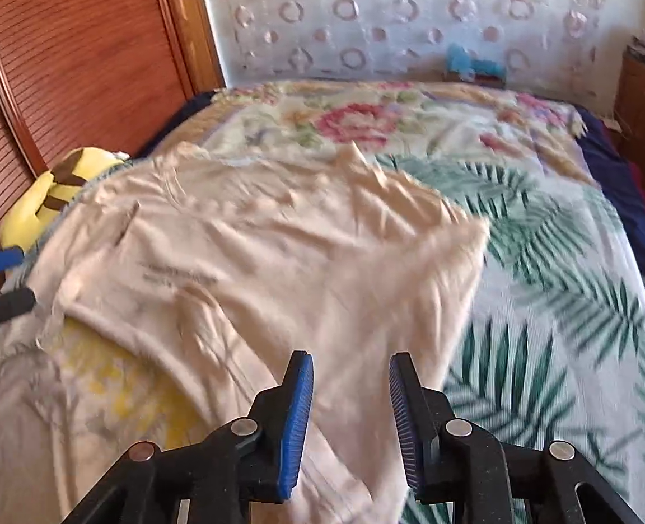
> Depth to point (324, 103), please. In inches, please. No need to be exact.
44
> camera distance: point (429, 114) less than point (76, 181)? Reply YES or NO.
NO
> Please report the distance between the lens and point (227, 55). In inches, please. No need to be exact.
75
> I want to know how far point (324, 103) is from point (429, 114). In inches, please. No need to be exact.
14
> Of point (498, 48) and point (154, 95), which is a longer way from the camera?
point (498, 48)
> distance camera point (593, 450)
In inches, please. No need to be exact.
5
